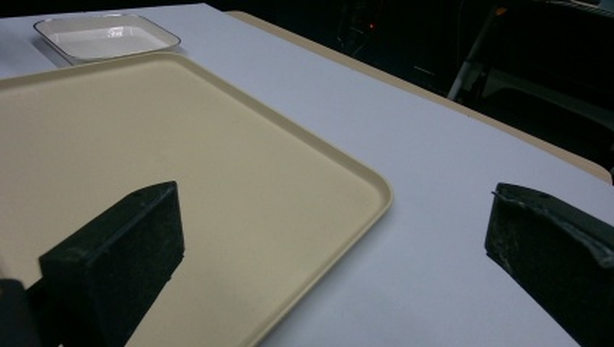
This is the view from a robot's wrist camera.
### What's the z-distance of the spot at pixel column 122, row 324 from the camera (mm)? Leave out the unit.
64

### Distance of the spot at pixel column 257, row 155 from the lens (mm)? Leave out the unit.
310

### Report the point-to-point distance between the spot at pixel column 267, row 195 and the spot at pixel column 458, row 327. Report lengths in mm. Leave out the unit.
171

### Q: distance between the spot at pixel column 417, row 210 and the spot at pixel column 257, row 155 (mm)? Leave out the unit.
161

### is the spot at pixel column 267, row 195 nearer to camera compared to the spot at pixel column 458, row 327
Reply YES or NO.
NO

